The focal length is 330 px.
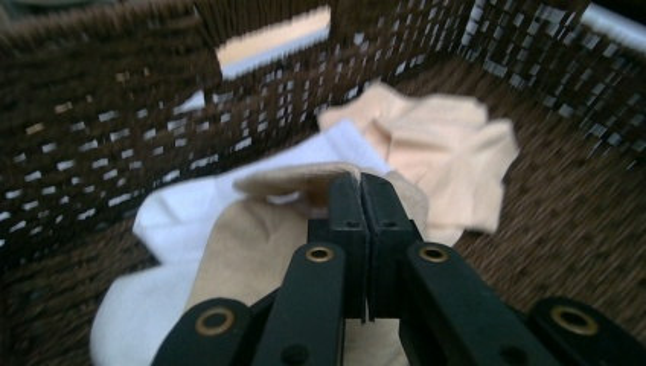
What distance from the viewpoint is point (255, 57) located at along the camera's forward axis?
189mm

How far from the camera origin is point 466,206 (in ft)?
0.67

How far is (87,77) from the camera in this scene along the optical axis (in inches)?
5.70

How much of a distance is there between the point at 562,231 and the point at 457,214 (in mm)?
68

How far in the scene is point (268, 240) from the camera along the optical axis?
0.509ft

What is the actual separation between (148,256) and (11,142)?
0.08 metres

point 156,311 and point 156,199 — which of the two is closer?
point 156,311

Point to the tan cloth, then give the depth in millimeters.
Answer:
[259,244], 154 millimeters

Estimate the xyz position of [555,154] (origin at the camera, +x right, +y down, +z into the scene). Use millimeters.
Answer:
(169, -21, 239)

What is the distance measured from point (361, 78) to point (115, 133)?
17.0cm

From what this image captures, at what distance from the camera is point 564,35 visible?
23.5 centimetres

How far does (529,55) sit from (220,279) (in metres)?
0.28

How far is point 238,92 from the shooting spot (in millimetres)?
194

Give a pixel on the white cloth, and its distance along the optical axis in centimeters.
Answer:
(175, 221), 18.5 centimeters

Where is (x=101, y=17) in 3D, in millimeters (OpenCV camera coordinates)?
(-91, -68, 134)

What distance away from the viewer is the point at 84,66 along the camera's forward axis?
14.2cm

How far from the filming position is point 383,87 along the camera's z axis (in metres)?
0.26

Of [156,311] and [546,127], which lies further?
[546,127]

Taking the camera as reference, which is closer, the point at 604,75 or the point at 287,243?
the point at 287,243
